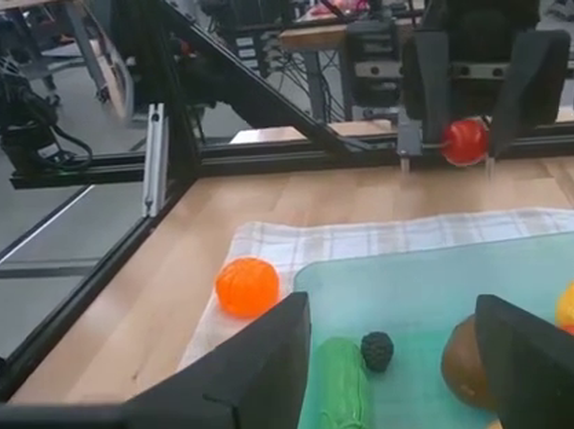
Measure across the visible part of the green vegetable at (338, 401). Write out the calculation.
Real size: about 2.8 cm
Endpoints: (321, 403), (369, 399)
Size in pixels = sqrt((369 - 321)^2 + (403 - 399)^2) = 48 px
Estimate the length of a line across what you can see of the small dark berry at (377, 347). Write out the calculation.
Real size: about 2.7 cm
Endpoints: (377, 332), (377, 371)
Size in pixels = 371 - 332 = 39 px
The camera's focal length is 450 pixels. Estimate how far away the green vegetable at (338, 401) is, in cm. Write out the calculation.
Distance = focal length * real size / size in pixels = 450 * 2.8 / 48 = 26.2 cm
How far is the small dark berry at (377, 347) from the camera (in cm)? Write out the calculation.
Distance = focal length * real size / size in pixels = 450 * 2.7 / 39 = 31.2 cm
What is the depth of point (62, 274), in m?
2.034
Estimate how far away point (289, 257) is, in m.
0.434
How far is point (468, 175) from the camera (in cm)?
55.3
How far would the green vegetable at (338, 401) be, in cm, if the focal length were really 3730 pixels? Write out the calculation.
Distance = focal length * real size / size in pixels = 3730 * 2.8 / 48 = 217.6 cm
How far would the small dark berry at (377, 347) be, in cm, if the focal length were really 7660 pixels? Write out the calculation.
Distance = focal length * real size / size in pixels = 7660 * 2.7 / 39 = 530.3 cm
